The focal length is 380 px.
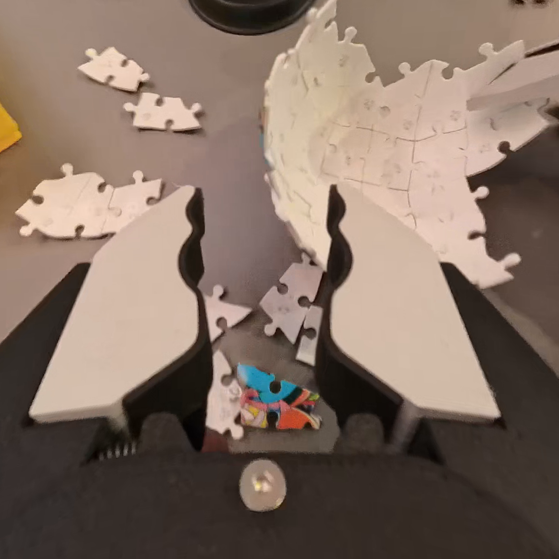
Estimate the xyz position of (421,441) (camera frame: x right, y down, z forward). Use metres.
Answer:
(0.022, 0.024, 0.067)

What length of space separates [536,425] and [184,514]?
5.3cm

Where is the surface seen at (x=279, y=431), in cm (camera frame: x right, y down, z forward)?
(-0.1, 6.7, 19.2)

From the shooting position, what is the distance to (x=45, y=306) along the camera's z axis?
0.261 ft

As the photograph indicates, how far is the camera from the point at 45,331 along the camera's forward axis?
2.94 inches

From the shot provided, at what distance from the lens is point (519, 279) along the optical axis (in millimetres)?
200

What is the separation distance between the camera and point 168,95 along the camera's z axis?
0.707 feet

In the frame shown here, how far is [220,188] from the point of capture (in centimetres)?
20.7

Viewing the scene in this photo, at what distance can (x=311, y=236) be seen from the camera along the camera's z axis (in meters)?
0.160

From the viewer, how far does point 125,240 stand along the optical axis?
0.316 feet

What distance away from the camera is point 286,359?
196 millimetres

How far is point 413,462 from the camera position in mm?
57

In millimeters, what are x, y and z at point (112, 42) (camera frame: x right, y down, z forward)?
(-109, -154, 221)
